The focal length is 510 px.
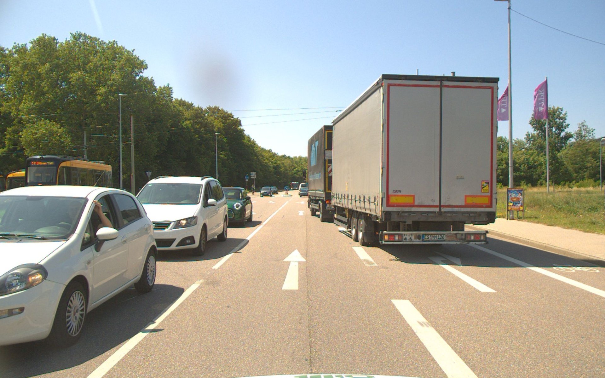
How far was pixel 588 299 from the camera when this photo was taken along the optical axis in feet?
23.8

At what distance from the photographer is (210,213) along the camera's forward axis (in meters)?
11.9

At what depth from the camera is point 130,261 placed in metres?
6.37

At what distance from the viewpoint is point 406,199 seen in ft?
33.7

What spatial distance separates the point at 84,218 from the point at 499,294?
5764mm

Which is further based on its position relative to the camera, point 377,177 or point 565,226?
point 565,226

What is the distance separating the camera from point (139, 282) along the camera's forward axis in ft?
23.2

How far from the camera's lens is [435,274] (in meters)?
9.20

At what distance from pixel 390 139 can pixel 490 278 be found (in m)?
3.20

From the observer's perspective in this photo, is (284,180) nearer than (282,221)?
No

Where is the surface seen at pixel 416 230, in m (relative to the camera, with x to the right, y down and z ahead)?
(2.63, 1.04, 12.33)

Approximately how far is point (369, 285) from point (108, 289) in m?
3.98

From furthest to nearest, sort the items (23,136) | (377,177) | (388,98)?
1. (23,136)
2. (377,177)
3. (388,98)

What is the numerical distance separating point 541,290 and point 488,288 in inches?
30.3

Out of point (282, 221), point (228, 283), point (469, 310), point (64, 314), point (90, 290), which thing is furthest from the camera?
point (282, 221)

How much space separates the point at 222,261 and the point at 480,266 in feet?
17.0

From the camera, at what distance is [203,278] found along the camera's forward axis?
8513 millimetres

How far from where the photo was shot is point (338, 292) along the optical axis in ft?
24.3

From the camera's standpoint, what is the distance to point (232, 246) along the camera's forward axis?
12.9 metres

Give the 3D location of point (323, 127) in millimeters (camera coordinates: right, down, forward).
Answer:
(602, -2140, 19555)

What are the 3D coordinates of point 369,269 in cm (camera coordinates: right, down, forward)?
(116, 150, 955)

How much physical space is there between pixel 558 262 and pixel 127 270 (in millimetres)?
8611
